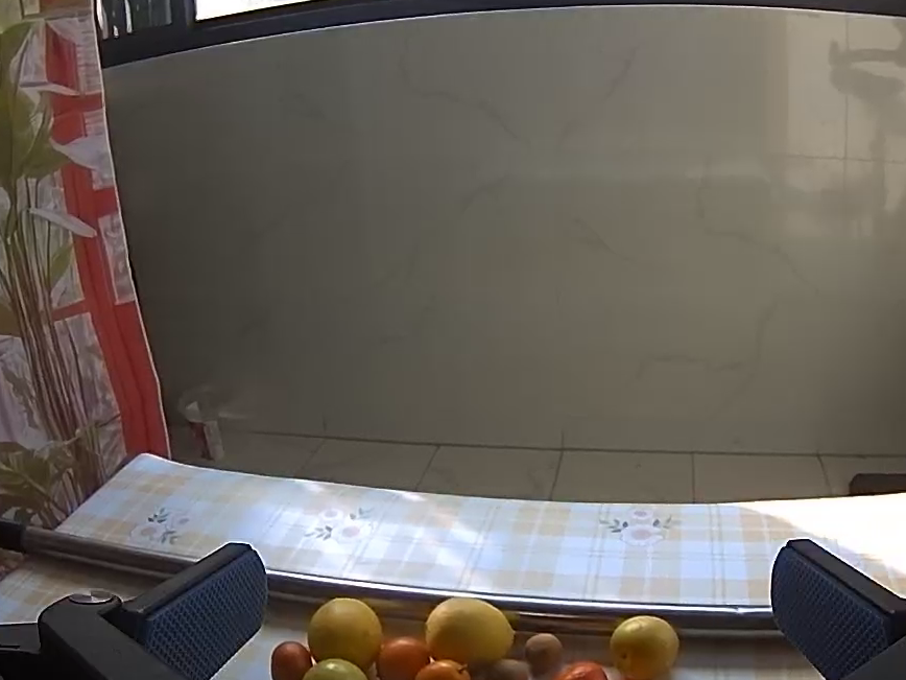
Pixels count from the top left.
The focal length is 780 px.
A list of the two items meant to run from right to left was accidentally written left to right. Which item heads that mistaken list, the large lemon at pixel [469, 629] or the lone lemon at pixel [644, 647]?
the large lemon
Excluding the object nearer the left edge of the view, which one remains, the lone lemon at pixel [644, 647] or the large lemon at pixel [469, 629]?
the lone lemon
